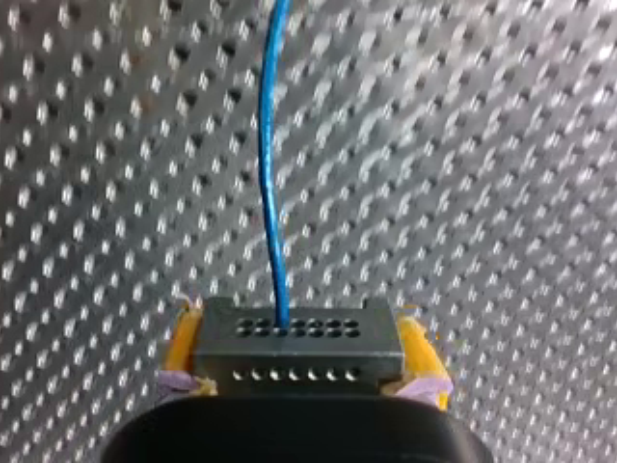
The image puts the spot at pixel x=477, y=282 at a depth of 30.9 cm.
The image puts the spot at pixel x=39, y=415 at a depth of 33.3 cm.
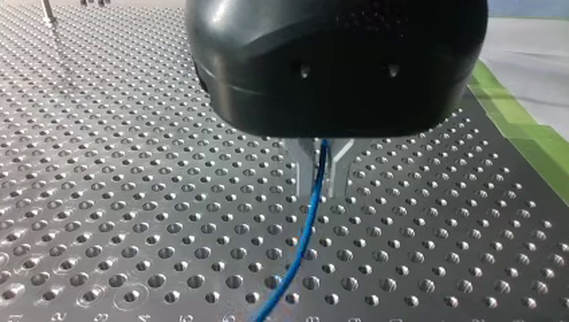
The image puts the perforated table @ x=136, y=201 at a depth of 26.7 cm.
The image puts the spot at pixel x=326, y=228 at a depth of 25.1 cm.
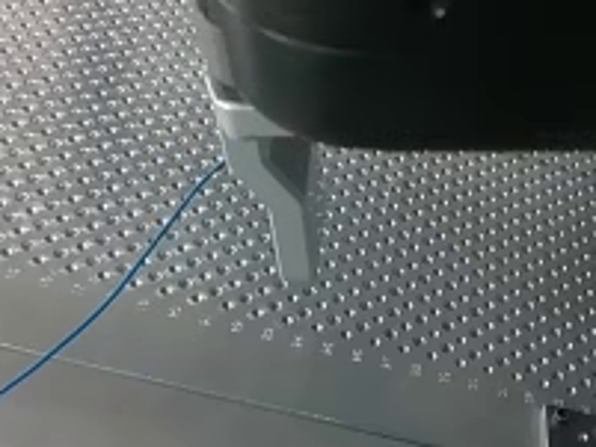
The image puts the spot at pixel x=72, y=232 at a depth of 59.4 cm.
The image puts the spot at pixel x=431, y=350 at a depth of 58.5 cm.
